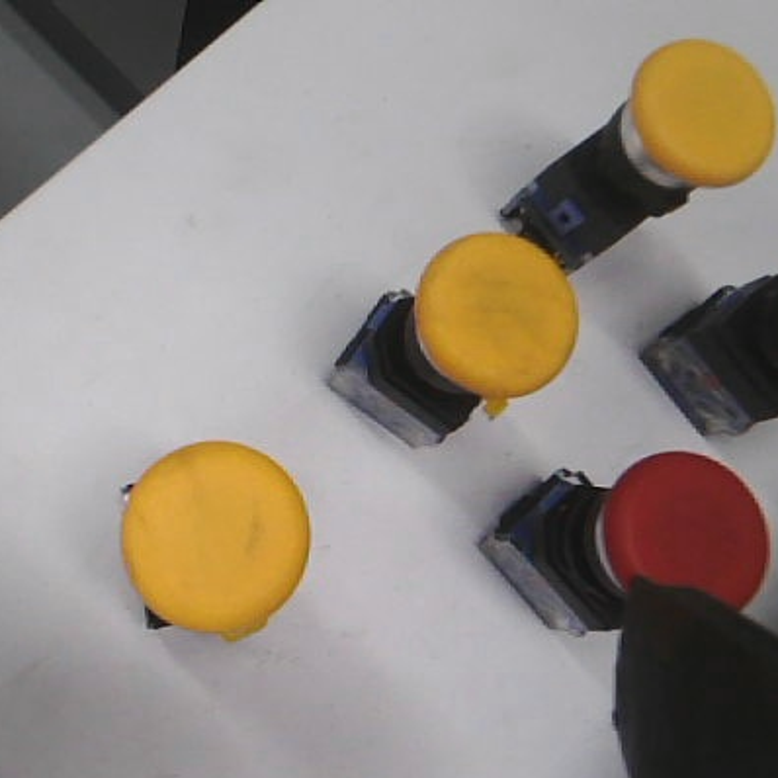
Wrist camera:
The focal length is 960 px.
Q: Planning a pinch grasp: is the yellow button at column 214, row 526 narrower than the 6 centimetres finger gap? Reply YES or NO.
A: YES
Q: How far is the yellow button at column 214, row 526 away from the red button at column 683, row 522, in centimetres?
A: around 10.2 centimetres
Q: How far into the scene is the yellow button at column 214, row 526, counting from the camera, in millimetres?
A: around 188 millimetres
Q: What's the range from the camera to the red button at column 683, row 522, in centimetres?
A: around 20.8 centimetres
